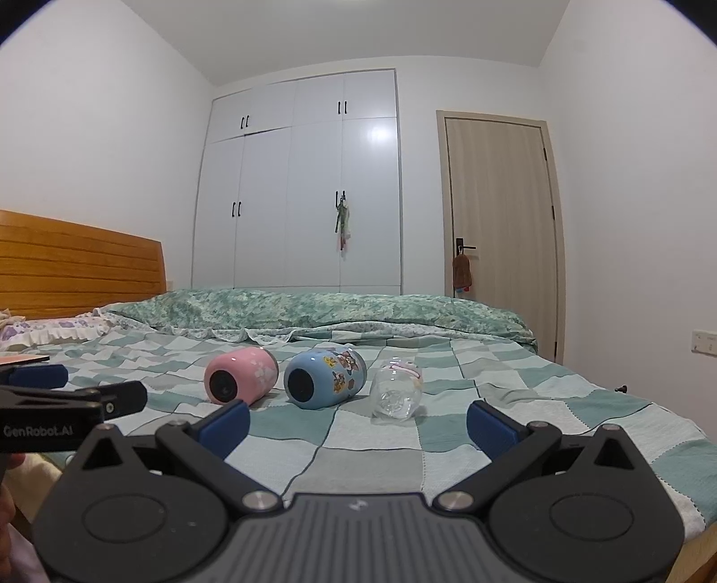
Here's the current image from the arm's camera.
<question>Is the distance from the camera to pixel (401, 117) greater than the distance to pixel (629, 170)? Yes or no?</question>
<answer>yes</answer>
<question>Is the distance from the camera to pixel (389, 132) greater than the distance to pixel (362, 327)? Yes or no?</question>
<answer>yes</answer>
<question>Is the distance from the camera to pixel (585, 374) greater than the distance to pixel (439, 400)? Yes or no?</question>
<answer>yes</answer>
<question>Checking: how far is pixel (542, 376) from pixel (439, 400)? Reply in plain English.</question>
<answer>That's roughly 20.9 centimeters.</answer>
